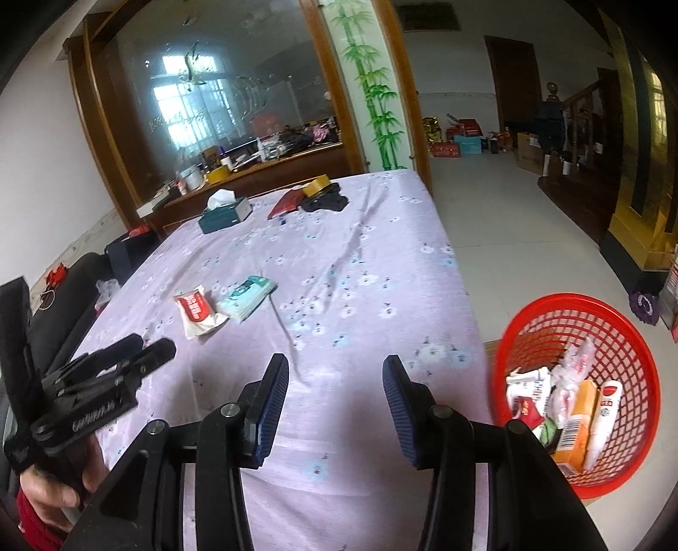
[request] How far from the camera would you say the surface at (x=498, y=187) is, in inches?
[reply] It's roughly 84.1 inches from the lens.
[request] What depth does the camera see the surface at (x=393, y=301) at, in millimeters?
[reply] Close to 302 millimeters.
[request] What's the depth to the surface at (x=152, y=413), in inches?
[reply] Its depth is about 10.0 inches.
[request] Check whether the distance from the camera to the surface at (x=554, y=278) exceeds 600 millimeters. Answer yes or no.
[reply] Yes
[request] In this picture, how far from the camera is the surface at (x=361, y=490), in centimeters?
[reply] 15.5 centimeters or so.
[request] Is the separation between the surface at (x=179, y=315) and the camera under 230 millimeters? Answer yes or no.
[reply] No
